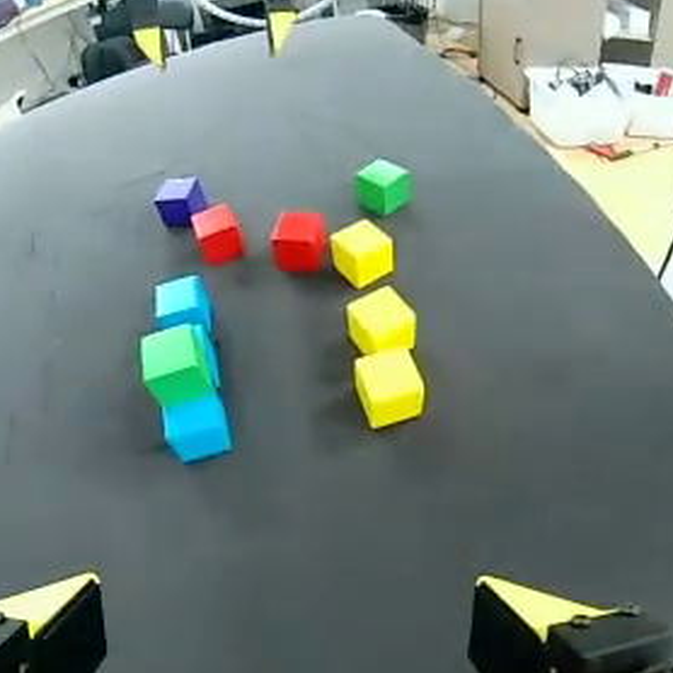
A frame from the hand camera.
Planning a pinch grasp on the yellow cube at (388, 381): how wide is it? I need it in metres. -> Roughly 0.034 m
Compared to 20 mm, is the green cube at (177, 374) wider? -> Yes
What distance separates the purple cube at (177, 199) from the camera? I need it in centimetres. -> Roughly 38.6 cm
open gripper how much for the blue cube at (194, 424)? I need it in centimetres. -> Roughly 3.5 cm
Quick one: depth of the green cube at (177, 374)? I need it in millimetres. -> Roughly 260 mm
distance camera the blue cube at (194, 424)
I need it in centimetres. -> Roughly 27.4 cm
